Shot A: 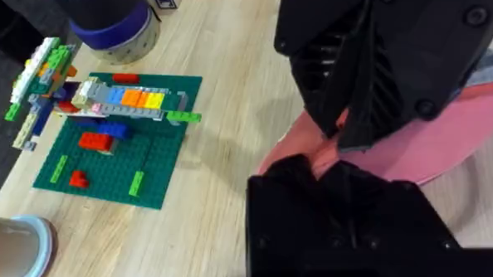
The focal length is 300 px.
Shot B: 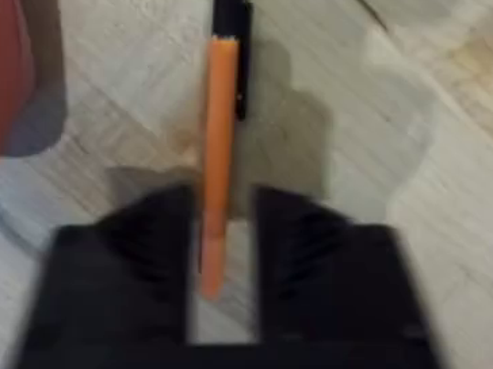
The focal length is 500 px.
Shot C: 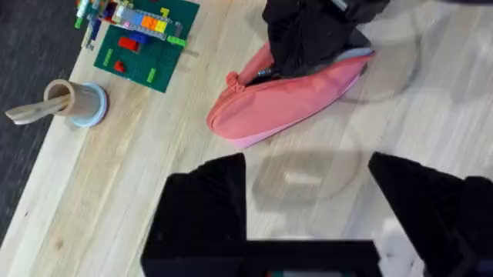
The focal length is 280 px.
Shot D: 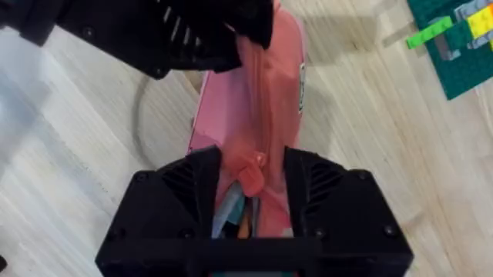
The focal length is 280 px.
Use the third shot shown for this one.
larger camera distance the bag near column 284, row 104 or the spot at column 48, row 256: The spot at column 48, row 256
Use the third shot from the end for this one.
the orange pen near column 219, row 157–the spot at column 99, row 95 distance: 5.2cm
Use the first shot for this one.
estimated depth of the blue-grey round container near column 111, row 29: 35.7cm
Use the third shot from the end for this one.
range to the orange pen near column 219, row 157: 19.2cm
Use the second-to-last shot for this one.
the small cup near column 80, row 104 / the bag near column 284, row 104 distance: 33.2cm
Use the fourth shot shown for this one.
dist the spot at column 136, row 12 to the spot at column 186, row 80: 13.2cm
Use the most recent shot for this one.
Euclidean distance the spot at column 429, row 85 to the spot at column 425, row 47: 3.5cm
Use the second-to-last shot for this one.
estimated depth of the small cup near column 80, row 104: 45.4cm
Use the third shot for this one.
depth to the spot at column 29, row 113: 41.2cm
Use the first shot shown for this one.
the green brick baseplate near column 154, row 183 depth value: 30.3cm
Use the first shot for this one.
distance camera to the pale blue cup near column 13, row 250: 25.7cm
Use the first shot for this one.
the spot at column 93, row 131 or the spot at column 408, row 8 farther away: The spot at column 93, row 131
